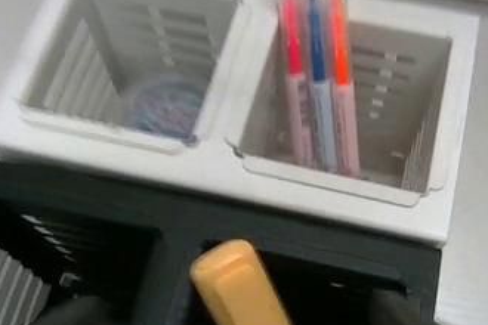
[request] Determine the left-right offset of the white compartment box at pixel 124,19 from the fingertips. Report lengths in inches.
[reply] It's 2.3 in to the left.
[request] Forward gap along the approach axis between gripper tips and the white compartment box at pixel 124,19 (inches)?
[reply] About 7.0 in.
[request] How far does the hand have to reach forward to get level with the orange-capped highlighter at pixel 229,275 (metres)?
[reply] 0.038 m.
